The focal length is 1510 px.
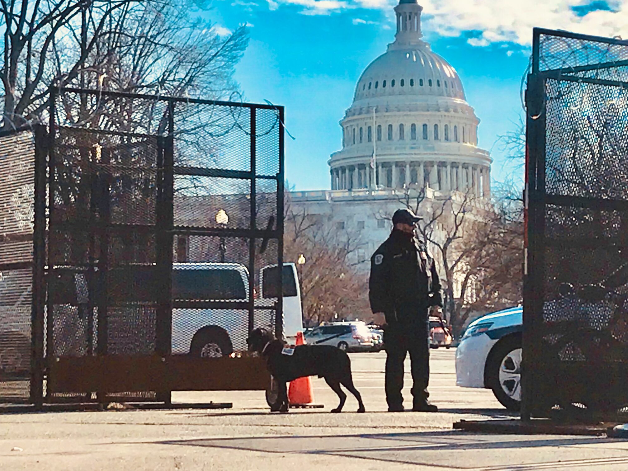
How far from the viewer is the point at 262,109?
14.2 meters

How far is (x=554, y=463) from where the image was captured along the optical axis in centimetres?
730

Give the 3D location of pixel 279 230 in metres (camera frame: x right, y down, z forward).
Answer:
(-0.33, -0.05, 14.12)

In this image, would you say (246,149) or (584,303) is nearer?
(584,303)

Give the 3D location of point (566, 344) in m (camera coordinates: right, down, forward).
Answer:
(1.63, 0.70, 9.74)

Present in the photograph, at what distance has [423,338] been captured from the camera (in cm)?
1251

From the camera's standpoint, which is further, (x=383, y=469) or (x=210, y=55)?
(x=210, y=55)

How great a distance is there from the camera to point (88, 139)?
42.5ft

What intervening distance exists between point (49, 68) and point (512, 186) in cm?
2433

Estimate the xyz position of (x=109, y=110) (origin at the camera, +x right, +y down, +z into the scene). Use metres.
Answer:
(-2.67, -1.64, 19.76)

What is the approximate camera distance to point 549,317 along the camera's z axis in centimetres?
974

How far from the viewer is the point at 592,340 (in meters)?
9.67

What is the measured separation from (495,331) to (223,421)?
3840mm

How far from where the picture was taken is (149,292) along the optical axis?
43.0ft

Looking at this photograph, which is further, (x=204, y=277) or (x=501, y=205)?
(x=501, y=205)

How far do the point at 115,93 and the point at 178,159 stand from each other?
1.32 metres

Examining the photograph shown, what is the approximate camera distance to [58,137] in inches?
499

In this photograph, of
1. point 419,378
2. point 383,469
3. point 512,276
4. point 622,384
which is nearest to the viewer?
point 383,469

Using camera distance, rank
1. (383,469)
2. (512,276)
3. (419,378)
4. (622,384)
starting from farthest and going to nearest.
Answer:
(512,276) > (419,378) > (622,384) > (383,469)

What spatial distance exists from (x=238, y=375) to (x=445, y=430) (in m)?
4.15

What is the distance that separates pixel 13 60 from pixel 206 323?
19.0 m

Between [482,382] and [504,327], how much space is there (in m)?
0.55

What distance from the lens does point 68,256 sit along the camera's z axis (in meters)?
12.7
